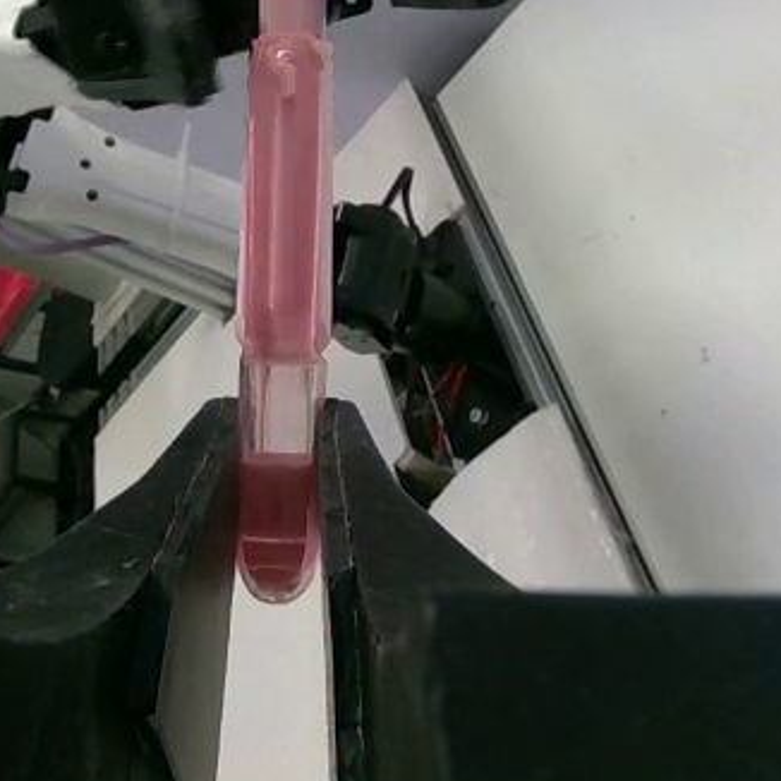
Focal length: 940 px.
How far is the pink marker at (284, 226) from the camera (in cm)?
13.9
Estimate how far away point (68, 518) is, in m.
2.863
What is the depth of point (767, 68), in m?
0.567
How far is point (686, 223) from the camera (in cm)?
57.5
